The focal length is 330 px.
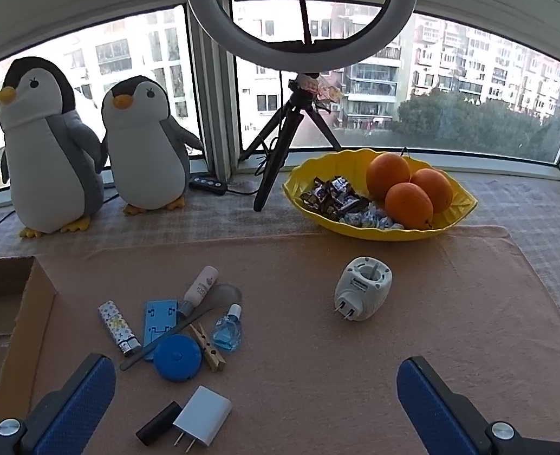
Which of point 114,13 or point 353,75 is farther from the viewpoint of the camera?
point 353,75

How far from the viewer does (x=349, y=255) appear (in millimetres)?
445

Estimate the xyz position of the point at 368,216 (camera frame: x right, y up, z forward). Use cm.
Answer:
(12.3, 1.7, 45.4)

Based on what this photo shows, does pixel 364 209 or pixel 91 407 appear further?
pixel 364 209

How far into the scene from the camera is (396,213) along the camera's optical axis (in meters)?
0.45

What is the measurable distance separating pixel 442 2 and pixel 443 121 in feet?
0.84

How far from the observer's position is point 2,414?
0.655 ft

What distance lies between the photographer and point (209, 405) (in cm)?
26.3

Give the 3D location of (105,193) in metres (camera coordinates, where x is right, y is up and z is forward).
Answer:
(-0.324, 0.069, 0.565)

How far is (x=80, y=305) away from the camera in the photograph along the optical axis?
369mm

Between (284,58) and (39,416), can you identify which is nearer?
(39,416)

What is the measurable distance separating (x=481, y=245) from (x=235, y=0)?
536 mm

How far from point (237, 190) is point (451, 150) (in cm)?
46.9

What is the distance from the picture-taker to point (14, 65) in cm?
35.6

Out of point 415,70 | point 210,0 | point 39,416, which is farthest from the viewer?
point 415,70

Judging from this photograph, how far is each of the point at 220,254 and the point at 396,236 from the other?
23.2cm

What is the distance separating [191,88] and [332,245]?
34.6cm

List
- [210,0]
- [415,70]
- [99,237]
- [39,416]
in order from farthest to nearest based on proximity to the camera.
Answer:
1. [415,70]
2. [99,237]
3. [210,0]
4. [39,416]

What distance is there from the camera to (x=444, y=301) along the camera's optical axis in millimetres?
381

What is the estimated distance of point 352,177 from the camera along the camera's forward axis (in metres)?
0.56

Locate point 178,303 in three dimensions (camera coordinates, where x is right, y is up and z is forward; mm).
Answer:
(-121, -89, 380)

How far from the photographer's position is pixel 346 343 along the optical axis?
1.120 feet

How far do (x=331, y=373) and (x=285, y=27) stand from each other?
49.4 cm
